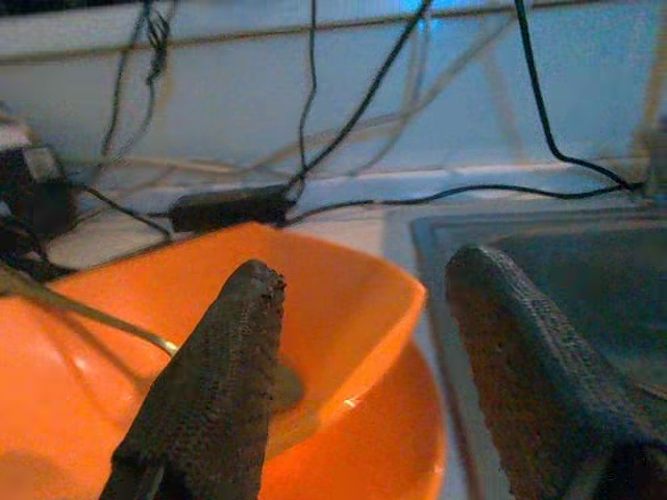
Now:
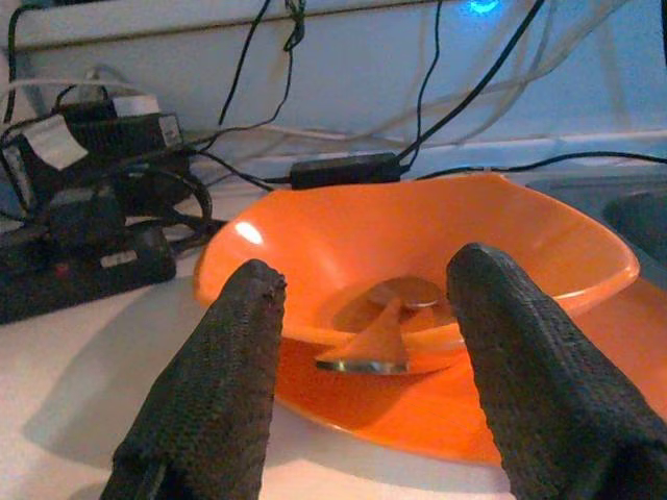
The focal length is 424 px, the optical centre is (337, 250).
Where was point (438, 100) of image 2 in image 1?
[320, 132]
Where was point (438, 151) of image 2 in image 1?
[330, 183]
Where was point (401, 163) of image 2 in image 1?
[287, 197]
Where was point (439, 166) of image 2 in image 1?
[331, 199]
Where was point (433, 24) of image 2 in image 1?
[307, 55]
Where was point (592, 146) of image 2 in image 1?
[488, 178]
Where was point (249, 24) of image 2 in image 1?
[119, 52]
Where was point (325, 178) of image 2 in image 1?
[205, 214]
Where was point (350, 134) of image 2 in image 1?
[238, 166]
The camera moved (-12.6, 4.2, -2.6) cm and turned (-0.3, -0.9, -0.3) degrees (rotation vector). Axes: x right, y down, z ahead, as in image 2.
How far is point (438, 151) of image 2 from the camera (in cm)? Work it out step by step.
In image 1: (330, 183)
Lens distortion: small
Without the rotation = (330, 183) rotated by (0.3, 0.9, 0.3) degrees = (337, 181)
Parallax in x = 337 - 438 = -101 px
Pixels from centre = 337 - 337 = 0 px
Depth = (focal length * move right - pixels from centre * move ahead) / parallax = (424 * (-12.6) - 0 * (-2.6)) / (-101) = (-5342.4 - 0) / (-101) = -5342.4 / (-101) = 52.9 cm
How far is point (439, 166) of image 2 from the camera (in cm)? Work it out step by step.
In image 1: (331, 199)
Lens distortion: small
Without the rotation = (331, 199) rotated by (0.3, 0.9, 0.3) degrees = (338, 197)
Parallax in x = 338 - 439 = -101 px
Pixels from centre = 338 - 337 = 1 px
Depth = (focal length * move right - pixels from centre * move ahead) / parallax = (424 * (-12.6) - 1 * (-2.6)) / (-101) = (-5342.4 - (-2.6)) / (-101) = -5339.8 / (-101) = 52.9 cm
